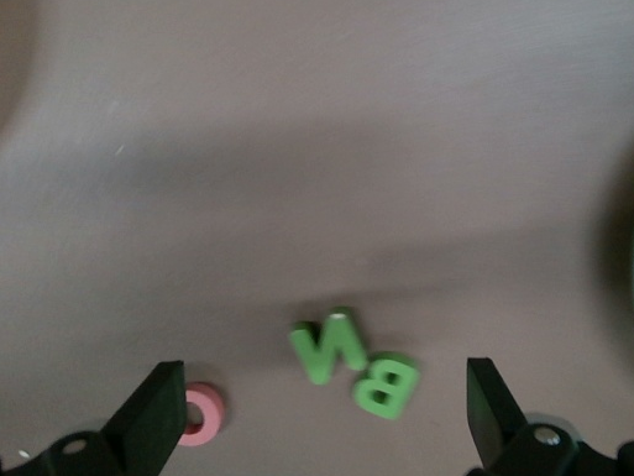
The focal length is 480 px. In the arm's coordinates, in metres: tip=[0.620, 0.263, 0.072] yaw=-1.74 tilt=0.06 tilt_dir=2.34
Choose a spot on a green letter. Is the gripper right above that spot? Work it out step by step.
Green letter: pixel (339, 336)
Where the gripper would land: (339, 290)
Error right in the picture ≈ -0.001 m
Error up in the picture ≈ -0.020 m
Picture right, in the arm's axes = (cos(yaw), sin(yaw)) = (cos(-1.74), sin(-1.74)) = (-0.168, -0.986)
Picture up, in the arm's axes = (-sin(yaw), cos(yaw)) = (0.986, -0.168)
Move = error right * picture right + error up * picture up = -0.001 * (-0.168, -0.986) + (-0.020) * (0.986, -0.168) = (-0.020, 0.004) m
Target = tip + move = (0.620, 0.263) + (-0.020, 0.004) = (0.600, 0.267) m
Length of the move = sqrt((-0.020)^2 + 0.004^2) = 0.02040 m
Lined up (within 0.02 m)? 0.02040 >= 0.02, so no
